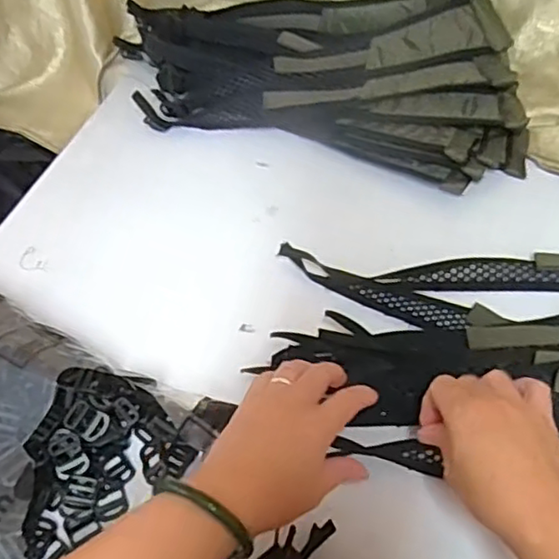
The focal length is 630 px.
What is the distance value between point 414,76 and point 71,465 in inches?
22.82

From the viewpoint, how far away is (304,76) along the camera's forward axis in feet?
2.642

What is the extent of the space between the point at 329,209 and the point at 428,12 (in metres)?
0.299

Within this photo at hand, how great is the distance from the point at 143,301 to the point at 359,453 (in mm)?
281

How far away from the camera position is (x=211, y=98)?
831 millimetres

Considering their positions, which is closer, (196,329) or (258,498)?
(258,498)

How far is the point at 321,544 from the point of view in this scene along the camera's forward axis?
1.566ft

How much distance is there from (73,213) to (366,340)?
0.402 m

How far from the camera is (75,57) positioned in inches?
43.24

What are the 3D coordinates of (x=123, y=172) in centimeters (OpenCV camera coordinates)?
(-19.5, -13.4, 80.0)

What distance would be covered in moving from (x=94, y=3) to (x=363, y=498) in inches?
30.73

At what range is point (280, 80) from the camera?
81.0 centimetres

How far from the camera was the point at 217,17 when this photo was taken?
89.0 centimetres

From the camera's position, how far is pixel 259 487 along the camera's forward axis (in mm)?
393

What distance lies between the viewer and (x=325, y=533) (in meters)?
0.483

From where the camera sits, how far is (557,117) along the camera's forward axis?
792 mm

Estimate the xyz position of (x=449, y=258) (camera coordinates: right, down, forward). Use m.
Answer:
(0.173, -0.022, 0.641)

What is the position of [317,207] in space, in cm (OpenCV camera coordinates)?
(4.4, -8.3, 73.2)

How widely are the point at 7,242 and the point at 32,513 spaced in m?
0.339

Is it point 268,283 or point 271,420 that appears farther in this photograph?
point 268,283

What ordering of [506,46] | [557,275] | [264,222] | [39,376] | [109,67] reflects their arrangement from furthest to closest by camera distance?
1. [109,67]
2. [506,46]
3. [264,222]
4. [557,275]
5. [39,376]

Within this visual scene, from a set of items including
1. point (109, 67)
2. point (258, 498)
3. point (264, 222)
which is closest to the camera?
point (258, 498)

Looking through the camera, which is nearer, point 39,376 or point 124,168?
point 39,376
